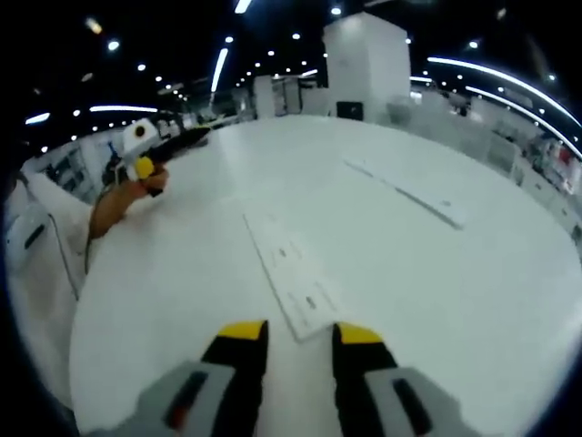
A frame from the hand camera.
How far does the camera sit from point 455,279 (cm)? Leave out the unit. 14
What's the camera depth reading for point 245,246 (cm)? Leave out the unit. 20
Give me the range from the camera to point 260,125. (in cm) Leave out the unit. 109
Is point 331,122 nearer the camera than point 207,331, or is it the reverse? point 207,331
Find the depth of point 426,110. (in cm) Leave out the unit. 154
